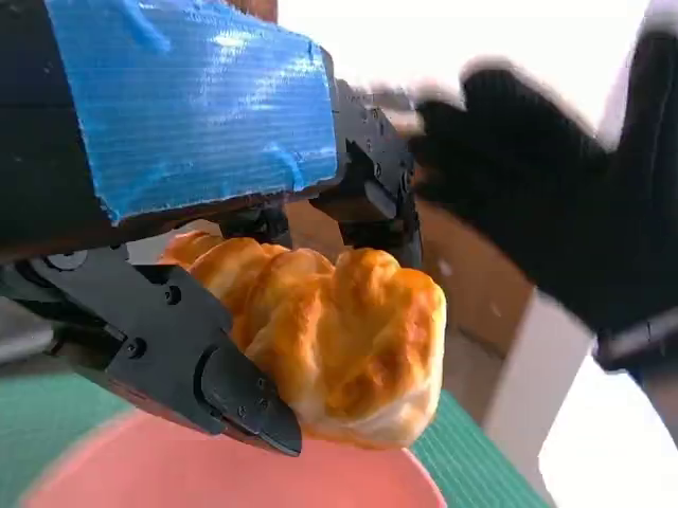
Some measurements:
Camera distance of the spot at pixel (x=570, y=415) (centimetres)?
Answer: 80.4
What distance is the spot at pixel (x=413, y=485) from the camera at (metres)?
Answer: 0.240
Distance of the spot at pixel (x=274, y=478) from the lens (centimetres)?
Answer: 27.9
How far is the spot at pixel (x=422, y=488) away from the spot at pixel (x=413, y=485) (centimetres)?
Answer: 0.7
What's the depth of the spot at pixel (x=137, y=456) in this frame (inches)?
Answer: 8.8
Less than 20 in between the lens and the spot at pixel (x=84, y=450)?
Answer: yes
